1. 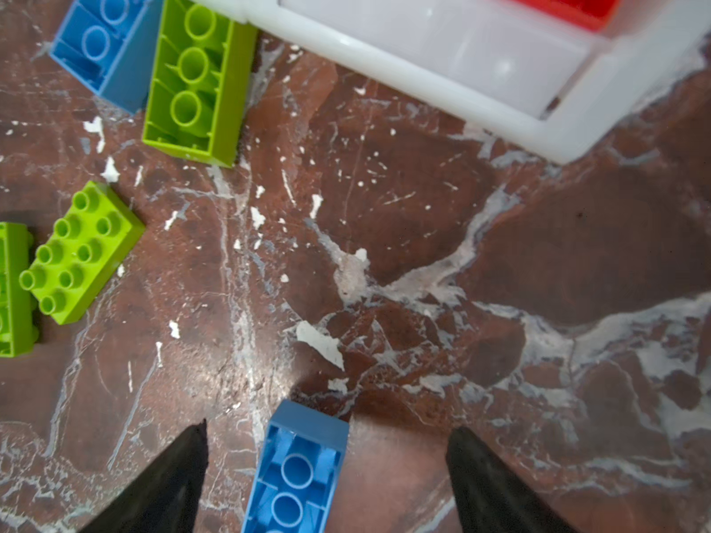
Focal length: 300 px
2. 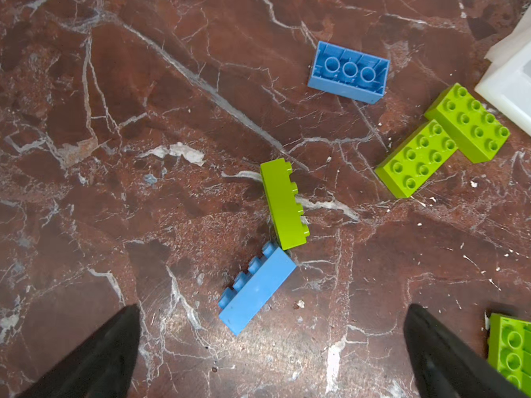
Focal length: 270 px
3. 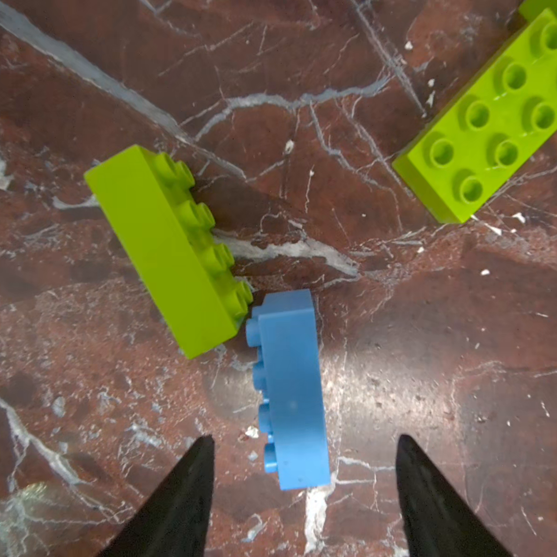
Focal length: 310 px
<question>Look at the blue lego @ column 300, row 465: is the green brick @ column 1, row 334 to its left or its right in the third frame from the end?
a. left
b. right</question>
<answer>a. left</answer>
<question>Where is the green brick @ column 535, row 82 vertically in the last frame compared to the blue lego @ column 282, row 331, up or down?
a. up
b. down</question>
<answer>a. up</answer>
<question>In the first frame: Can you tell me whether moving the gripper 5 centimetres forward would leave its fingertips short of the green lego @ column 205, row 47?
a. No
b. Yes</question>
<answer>b. Yes</answer>
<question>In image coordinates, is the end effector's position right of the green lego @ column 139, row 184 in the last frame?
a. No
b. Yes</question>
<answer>b. Yes</answer>
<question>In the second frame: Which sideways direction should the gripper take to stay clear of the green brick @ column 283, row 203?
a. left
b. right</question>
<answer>a. left</answer>
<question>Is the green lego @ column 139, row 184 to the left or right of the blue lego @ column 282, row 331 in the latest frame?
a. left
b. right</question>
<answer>a. left</answer>
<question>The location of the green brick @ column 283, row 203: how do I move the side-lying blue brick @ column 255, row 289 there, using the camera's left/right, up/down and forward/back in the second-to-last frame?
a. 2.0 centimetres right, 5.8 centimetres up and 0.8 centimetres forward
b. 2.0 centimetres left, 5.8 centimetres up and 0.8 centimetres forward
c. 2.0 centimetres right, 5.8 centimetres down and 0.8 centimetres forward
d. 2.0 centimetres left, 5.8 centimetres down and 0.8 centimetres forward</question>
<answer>a. 2.0 centimetres right, 5.8 centimetres up and 0.8 centimetres forward</answer>
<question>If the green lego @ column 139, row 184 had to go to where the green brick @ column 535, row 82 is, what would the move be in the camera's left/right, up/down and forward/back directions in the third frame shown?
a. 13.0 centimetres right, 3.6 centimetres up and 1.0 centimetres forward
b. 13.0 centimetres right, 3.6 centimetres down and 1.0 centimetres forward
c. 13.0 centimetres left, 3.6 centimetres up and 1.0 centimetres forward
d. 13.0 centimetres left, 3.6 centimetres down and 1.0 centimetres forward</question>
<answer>a. 13.0 centimetres right, 3.6 centimetres up and 1.0 centimetres forward</answer>
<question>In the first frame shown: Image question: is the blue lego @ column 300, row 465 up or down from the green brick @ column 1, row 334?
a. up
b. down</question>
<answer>b. down</answer>
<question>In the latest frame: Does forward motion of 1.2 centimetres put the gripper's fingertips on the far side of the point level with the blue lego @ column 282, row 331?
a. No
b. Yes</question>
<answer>a. No</answer>
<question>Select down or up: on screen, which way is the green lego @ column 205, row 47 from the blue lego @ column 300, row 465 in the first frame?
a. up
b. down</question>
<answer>a. up</answer>
